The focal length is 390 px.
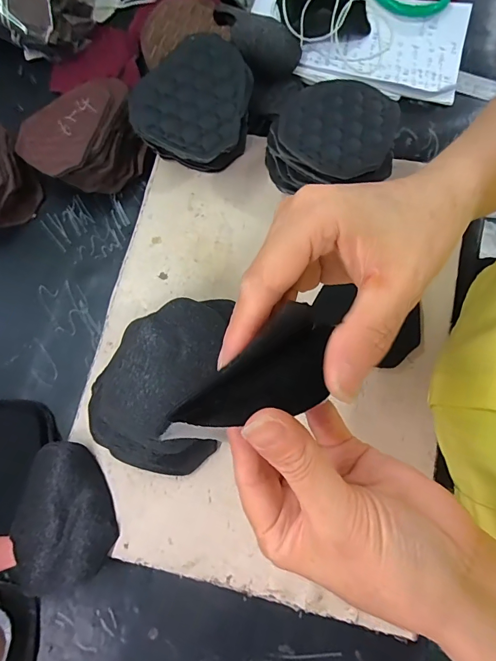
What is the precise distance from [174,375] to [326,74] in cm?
36.1

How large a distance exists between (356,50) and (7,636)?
0.63 meters

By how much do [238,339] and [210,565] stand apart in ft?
0.74

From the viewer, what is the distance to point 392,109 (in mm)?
323

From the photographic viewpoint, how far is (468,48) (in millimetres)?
438

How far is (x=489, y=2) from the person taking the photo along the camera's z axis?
0.45 meters

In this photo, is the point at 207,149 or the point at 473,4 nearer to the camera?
the point at 207,149

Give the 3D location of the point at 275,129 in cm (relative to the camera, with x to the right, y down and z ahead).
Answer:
(2.3, -16.5, 31.9)

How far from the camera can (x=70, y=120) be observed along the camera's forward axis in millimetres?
370

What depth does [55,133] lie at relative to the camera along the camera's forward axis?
1.219 feet

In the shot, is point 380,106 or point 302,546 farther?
point 380,106

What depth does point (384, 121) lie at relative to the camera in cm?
31.5

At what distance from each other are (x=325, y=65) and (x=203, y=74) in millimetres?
160

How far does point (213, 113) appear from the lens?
0.33m

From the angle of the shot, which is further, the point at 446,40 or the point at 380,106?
the point at 446,40

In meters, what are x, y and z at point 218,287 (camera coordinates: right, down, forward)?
(-0.027, -0.039, 0.351)

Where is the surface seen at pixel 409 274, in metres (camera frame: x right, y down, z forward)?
(0.065, -0.022, 0.155)

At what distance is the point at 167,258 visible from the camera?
14.20 inches

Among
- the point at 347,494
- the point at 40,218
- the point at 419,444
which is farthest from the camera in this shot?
the point at 40,218

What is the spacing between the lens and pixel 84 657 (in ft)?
1.01

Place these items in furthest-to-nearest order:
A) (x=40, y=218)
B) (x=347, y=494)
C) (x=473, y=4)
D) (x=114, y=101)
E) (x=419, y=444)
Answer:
(x=473, y=4)
(x=40, y=218)
(x=114, y=101)
(x=419, y=444)
(x=347, y=494)

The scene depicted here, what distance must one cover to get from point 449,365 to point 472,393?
26 mm

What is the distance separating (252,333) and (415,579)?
0.355 ft
